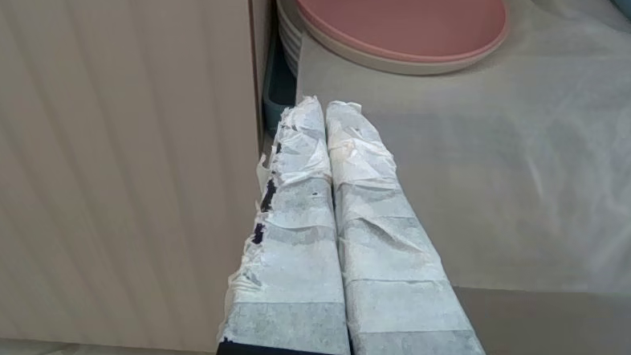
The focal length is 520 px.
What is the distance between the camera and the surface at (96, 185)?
0.465 m
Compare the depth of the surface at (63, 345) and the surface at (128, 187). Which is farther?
the surface at (63, 345)
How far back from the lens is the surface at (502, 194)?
0.477 m
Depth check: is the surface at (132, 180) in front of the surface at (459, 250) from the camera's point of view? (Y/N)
Y
